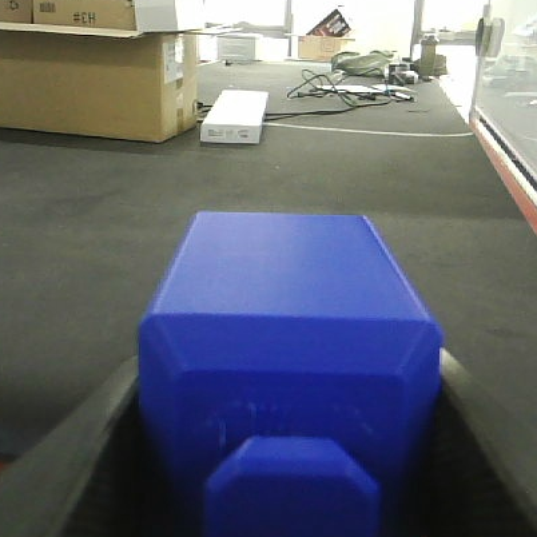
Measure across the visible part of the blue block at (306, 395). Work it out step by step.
Real size ≈ 4.5 cm
Opposite edges: (139, 395), (437, 395)
Size in pixels = 437 - 139 = 298 px
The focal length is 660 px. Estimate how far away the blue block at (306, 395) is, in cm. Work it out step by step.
Depth = focal length × real size / size in pixels = 660 × 4.5 / 298 = 10.0 cm
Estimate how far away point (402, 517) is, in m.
0.100
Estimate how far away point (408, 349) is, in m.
0.096
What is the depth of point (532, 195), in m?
1.242
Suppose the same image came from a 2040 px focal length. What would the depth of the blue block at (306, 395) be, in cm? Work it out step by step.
Depth = focal length × real size / size in pixels = 2040 × 4.5 / 298 = 30.8 cm
